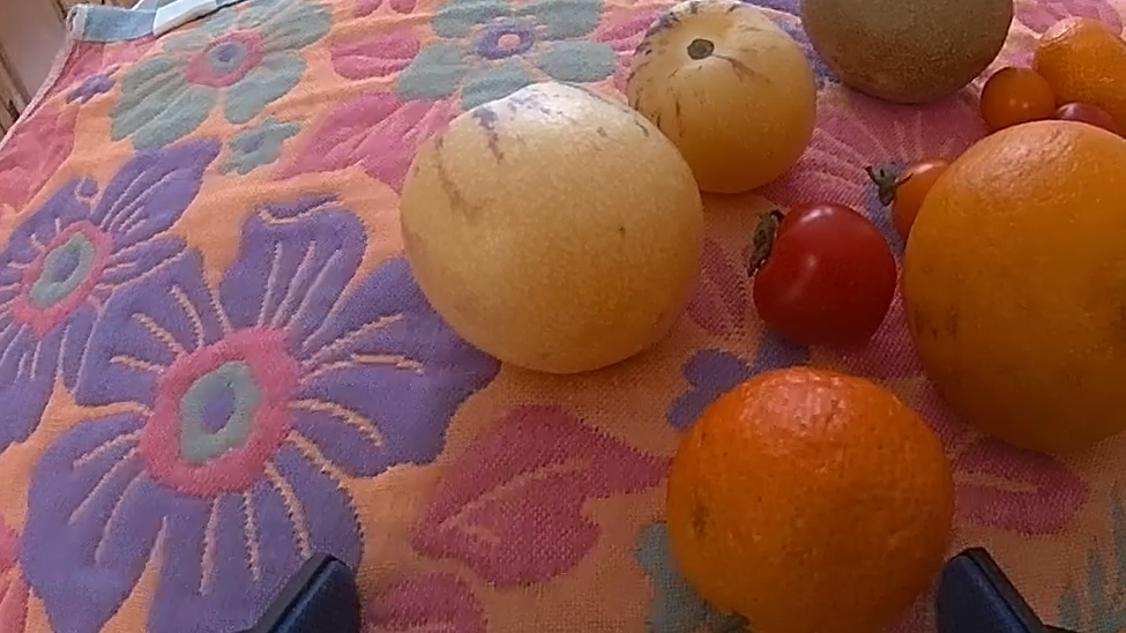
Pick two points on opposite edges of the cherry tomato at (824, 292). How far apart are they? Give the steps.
Real span ≈ 2.6 cm
Edges: (824, 205), (824, 345)
Span in the image = 345 - 205 = 140 px
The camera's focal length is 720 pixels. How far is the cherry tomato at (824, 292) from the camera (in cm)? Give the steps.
Distance from the camera = focal length · real span / span in the image = 720 · 2.6 / 140 = 13.4 cm
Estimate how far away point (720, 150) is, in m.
0.143
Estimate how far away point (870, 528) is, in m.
0.085
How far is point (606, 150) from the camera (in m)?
0.109
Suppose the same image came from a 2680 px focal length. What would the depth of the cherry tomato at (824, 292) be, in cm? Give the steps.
Distance from the camera = focal length · real span / span in the image = 2680 · 2.6 / 140 = 49.8 cm
